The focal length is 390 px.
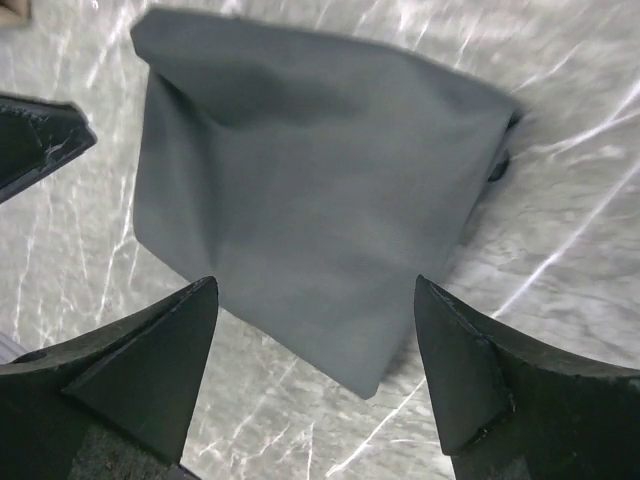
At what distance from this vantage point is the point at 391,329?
0.736 feet

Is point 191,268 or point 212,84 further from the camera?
point 191,268

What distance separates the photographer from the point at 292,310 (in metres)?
0.250

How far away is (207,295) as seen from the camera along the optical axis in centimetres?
13.6

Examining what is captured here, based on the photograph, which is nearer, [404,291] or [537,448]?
[537,448]

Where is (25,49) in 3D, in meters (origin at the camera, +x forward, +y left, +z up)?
(0.374, 0.291, 0.181)

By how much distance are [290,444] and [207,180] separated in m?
0.227

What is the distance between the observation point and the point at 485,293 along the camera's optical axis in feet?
0.730

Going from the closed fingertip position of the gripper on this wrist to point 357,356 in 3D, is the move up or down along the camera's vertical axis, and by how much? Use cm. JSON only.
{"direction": "down", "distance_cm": 5.4}

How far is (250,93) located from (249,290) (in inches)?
4.83

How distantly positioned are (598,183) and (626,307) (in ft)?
0.208

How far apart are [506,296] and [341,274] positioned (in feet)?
0.304

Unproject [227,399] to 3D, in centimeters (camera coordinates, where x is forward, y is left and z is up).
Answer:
(35.2, 9.1, -14.5)

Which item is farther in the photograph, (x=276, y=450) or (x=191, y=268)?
(x=276, y=450)

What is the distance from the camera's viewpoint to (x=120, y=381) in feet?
0.263

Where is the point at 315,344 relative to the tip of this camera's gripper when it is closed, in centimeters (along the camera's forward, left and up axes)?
(10.1, 0.3, -4.9)

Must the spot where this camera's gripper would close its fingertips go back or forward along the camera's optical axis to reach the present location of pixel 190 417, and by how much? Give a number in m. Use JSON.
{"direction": "back", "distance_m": 0.030}

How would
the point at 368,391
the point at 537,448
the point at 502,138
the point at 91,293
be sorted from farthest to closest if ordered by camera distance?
1. the point at 91,293
2. the point at 368,391
3. the point at 502,138
4. the point at 537,448

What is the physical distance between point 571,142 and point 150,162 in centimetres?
25.7

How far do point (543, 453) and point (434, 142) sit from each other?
14.7 centimetres

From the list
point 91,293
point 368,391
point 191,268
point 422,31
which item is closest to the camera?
point 422,31

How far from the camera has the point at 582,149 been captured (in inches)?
7.30

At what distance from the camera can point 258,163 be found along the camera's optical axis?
0.803 ft

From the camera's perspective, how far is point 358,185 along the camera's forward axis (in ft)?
0.700

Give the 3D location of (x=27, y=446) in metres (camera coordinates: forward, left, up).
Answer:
(0.059, 0.046, -0.032)

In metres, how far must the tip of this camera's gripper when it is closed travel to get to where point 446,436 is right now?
0.067

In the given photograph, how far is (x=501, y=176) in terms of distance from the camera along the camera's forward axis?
0.205 m
